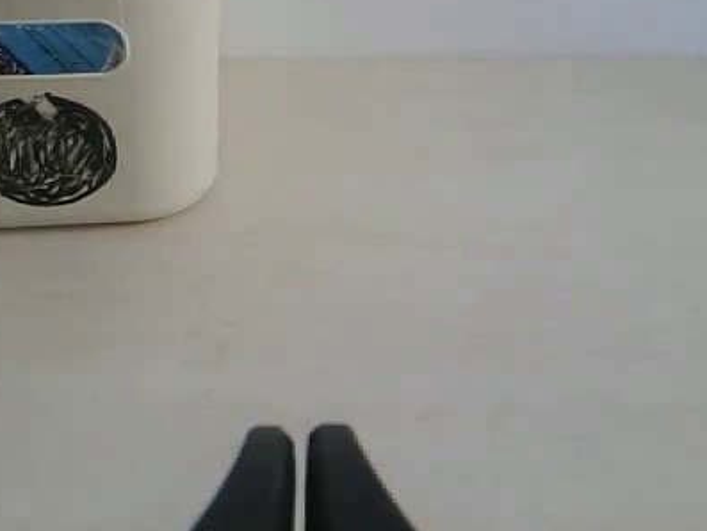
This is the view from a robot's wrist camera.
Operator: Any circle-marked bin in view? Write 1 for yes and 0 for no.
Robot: 1
